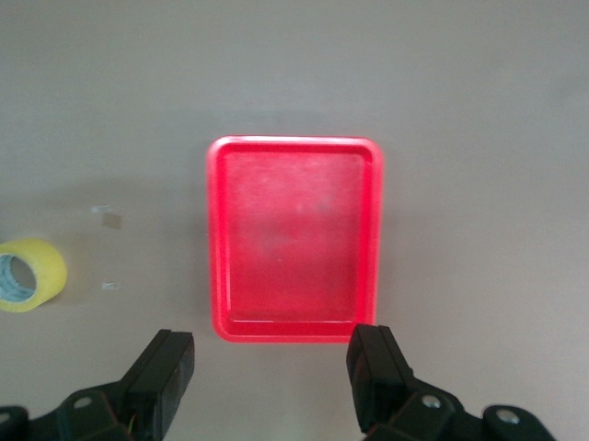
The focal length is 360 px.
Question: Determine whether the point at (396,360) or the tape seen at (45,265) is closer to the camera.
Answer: The point at (396,360).

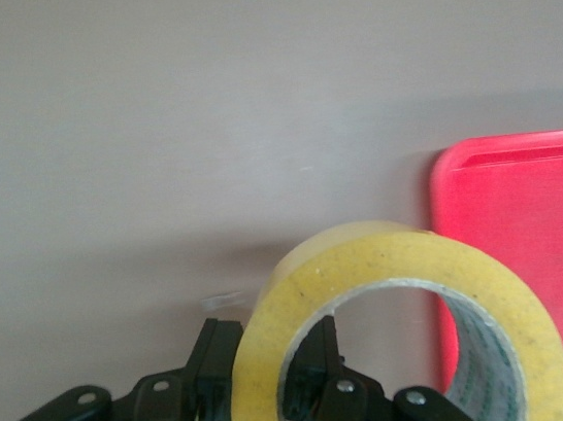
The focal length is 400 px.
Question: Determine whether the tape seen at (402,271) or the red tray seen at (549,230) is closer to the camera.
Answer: The tape.

